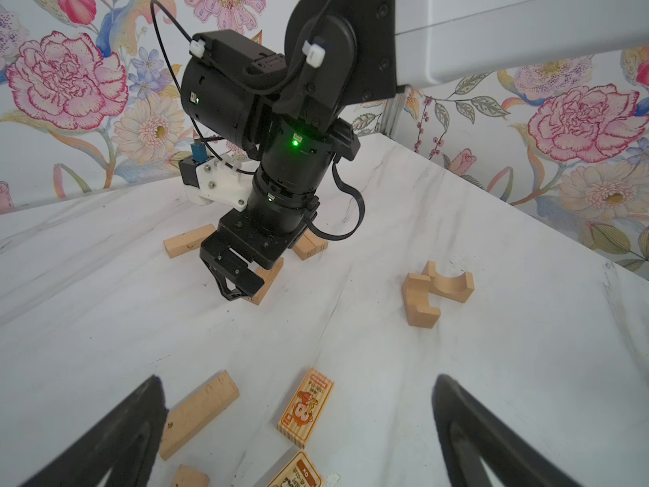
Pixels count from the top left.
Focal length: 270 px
Estimate the distance that separates the plain bar at <198, 413> and the surface at <357, 328>. Use a full sentence.
The 3D distance between the plain bar at <198, 413> and the surface at <357, 328> comes to 8 in.

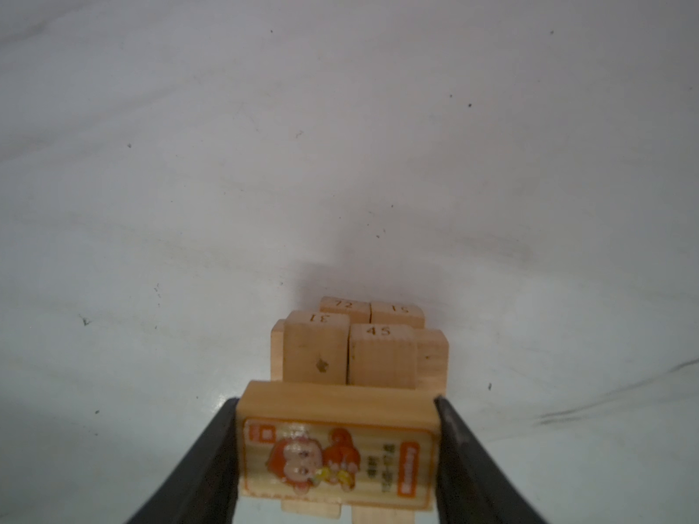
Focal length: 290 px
Estimate the distance that separates the surface at <38, 166> and the tower at <378, 358>. Use a full sentence.
The 3D distance between the surface at <38, 166> and the tower at <378, 358> comes to 8 in.

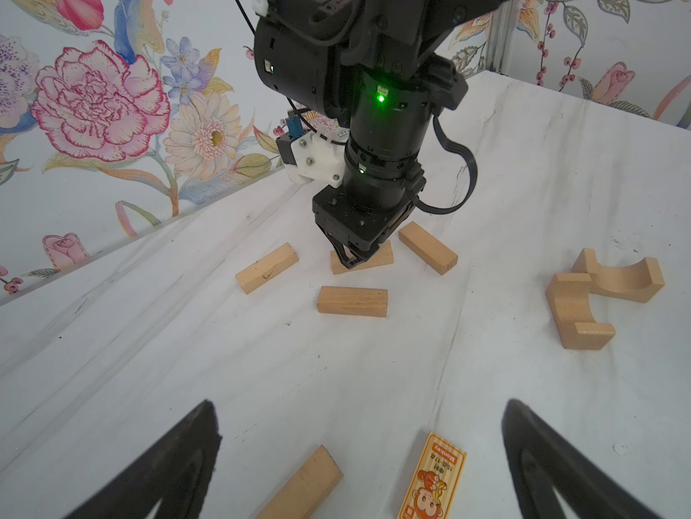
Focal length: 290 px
Estimate the distance that separates the surface at <527, 46> and the printed block at <432, 475>. Use a full sentence.
The 3D distance between the surface at <527, 46> and the printed block at <432, 475> comes to 31 in.

